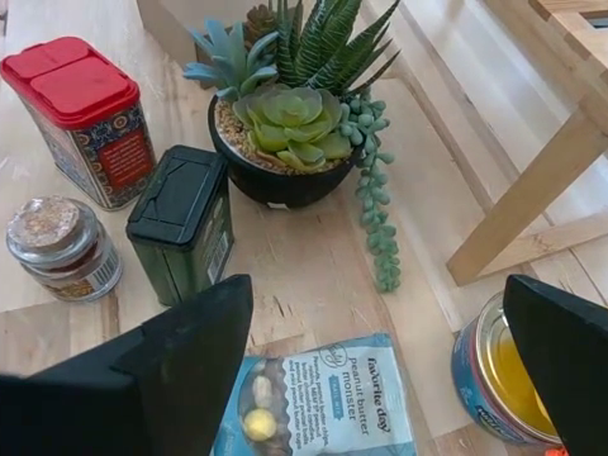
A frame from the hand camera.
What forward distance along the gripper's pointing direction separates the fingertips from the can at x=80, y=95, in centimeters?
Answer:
To be level with the can at x=80, y=95, the gripper must still advance 13.1 cm.
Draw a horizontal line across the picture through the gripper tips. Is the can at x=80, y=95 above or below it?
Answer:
In the picture, the can at x=80, y=95 is above the gripper tips.
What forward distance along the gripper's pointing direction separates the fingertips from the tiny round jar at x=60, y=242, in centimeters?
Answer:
To be level with the tiny round jar at x=60, y=242, the gripper must still advance 8.8 cm.
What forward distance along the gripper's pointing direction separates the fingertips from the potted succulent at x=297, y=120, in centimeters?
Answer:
To be level with the potted succulent at x=297, y=120, the gripper must still advance 15.3 cm.
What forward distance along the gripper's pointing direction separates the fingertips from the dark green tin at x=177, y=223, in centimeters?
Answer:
To be level with the dark green tin at x=177, y=223, the gripper must still advance 8.0 cm.
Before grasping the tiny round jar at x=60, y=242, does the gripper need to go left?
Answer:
Yes.
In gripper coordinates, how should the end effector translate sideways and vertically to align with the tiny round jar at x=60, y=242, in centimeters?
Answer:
The sideways and vertical offset from the gripper's axis to the tiny round jar at x=60, y=242 is 14.9 cm left and 2.1 cm down.
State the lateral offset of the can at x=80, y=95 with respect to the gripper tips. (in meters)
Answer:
Compared with the fingertips, the can at x=80, y=95 sits off to the side by 0.151 m left.
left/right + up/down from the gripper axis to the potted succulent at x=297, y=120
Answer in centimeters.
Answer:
To center the potted succulent at x=297, y=120 on the tool axis, the gripper moves 3.8 cm left and 3.0 cm up.
